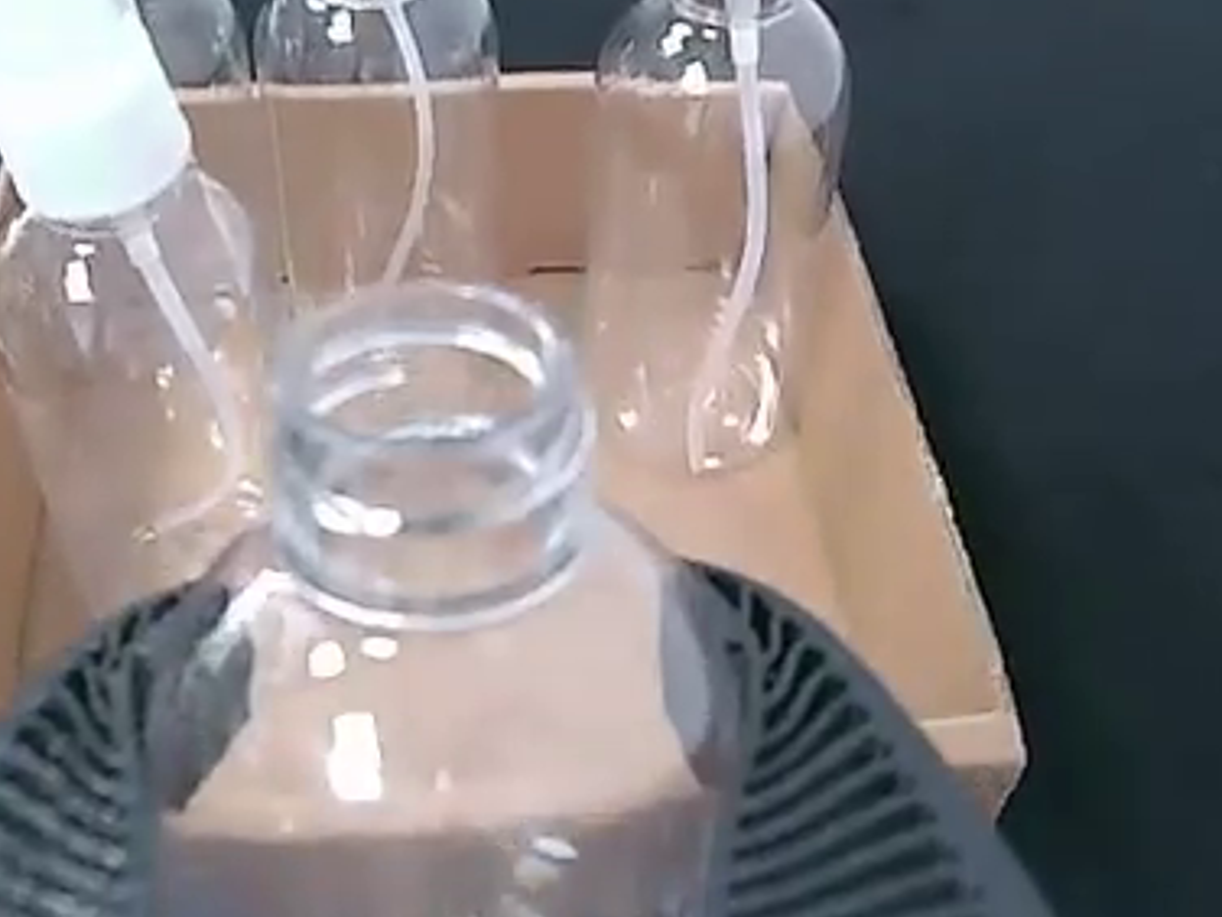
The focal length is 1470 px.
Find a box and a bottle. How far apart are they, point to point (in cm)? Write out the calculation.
Box: pixel (840, 515), depth ≈ 26.0 cm
Bottle: pixel (716, 147), depth ≈ 23.8 cm
Gap in the image plane ≈ 6.7 cm
Depth gap = 26.0 - 23.8 = 2.2 cm
Straight-line distance = √(gap in the image plane² + depth gap²) = √(6.7² + 2.2²) = 7.1 cm
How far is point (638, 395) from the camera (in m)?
0.281
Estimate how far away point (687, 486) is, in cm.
27.9
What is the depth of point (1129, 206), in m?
0.317
